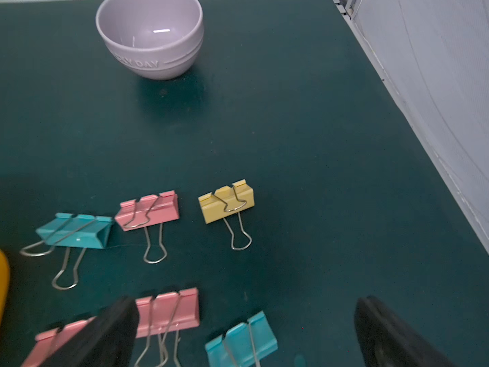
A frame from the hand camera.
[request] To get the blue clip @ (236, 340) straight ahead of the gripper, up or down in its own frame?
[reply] Down.
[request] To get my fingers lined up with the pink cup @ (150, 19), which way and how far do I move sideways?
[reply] 4.8 inches left.
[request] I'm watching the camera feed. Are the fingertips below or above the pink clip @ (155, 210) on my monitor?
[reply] Below.
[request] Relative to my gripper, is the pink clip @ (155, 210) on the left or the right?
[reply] Left.
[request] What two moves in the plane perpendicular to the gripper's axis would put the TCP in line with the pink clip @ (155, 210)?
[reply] 3.3 inches left, then 1.2 inches down.
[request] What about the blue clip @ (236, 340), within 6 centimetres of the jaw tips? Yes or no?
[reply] No.
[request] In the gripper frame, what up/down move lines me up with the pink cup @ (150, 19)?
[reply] 5.2 inches up.
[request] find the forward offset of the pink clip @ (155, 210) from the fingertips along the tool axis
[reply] Around 4.6 inches.
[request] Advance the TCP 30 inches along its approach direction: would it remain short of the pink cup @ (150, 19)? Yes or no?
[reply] No.
